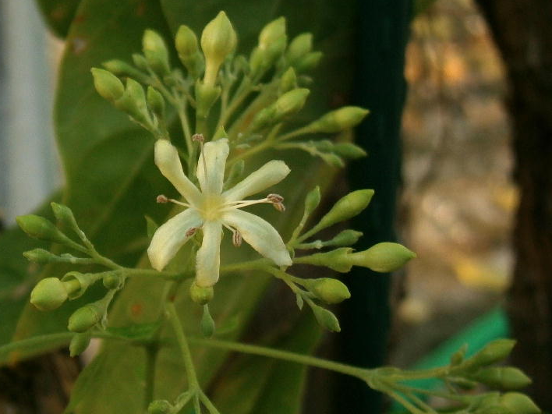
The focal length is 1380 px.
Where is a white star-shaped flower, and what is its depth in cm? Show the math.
Pixel: (216, 210)
Endpoints: (155, 163), (291, 260)
Apparent span = √((291 - 155)² + (260 - 163)²) = 167 px
Actual span ≈ 1.9 cm
Distance from the camera = focal length × actual span / apparent span = 1380 × 1.9 / 167 = 15.7 cm
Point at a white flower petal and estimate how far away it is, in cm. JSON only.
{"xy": [209, 255], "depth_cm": 15.2}
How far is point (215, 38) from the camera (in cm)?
17.1
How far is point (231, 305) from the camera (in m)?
0.22
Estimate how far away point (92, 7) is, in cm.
21.4
